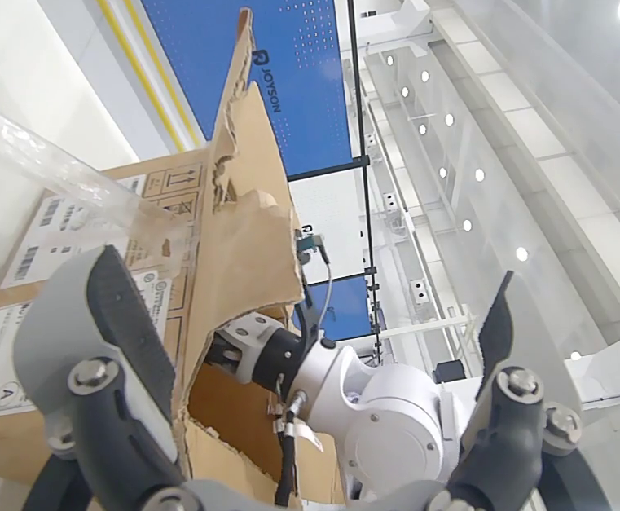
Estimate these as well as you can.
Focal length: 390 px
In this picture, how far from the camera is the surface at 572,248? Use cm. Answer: 542.6 centimeters
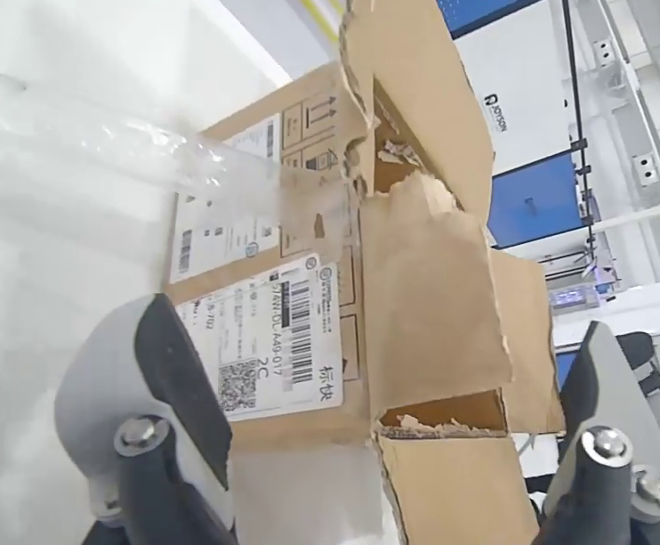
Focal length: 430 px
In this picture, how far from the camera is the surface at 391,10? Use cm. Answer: 30.9 centimeters
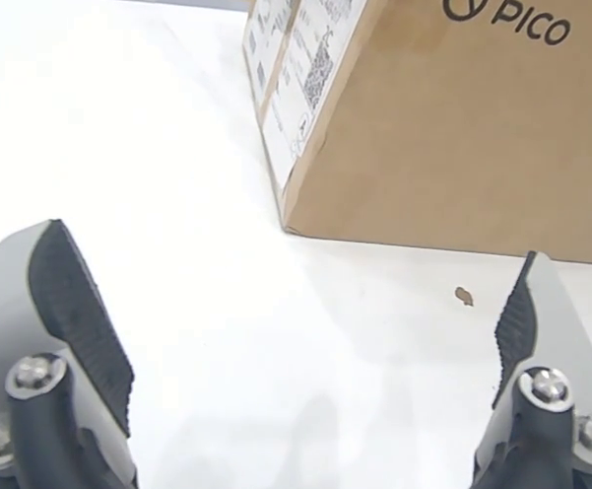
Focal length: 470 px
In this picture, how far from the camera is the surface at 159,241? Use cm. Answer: 23.7 centimeters
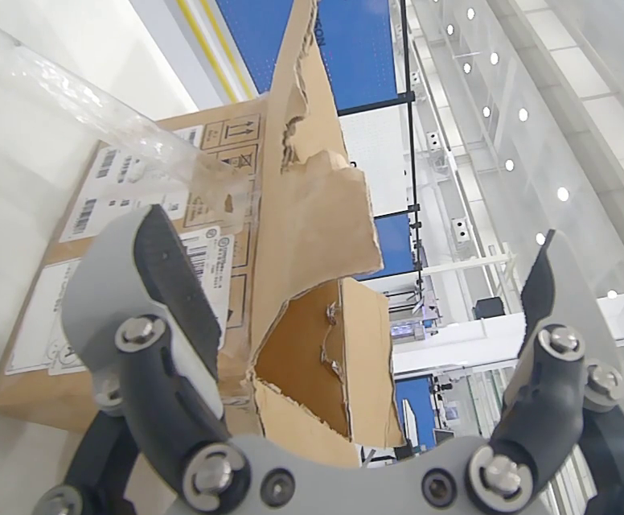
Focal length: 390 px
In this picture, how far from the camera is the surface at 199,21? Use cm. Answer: 203.8 centimeters
